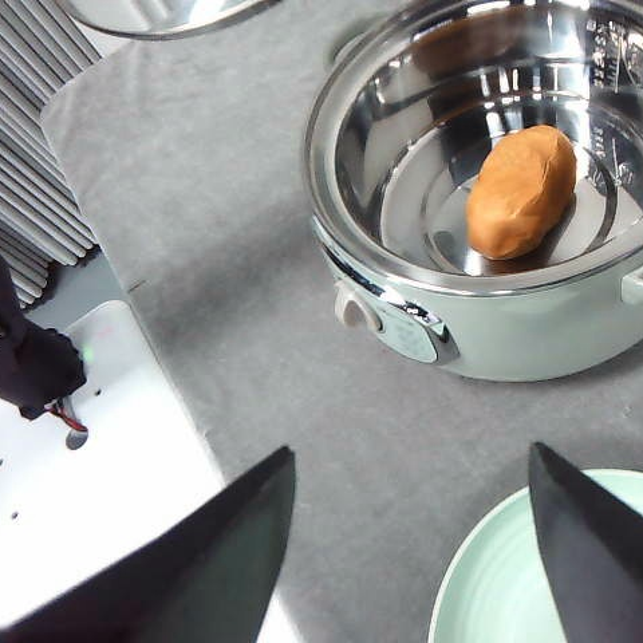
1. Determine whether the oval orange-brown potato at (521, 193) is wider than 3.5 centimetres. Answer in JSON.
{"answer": true}
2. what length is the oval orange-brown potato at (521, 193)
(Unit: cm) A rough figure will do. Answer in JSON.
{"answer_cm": 9}
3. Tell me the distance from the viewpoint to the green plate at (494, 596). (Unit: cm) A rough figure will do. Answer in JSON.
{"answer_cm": 35}
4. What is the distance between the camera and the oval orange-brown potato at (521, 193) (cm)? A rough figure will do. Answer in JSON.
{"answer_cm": 36}
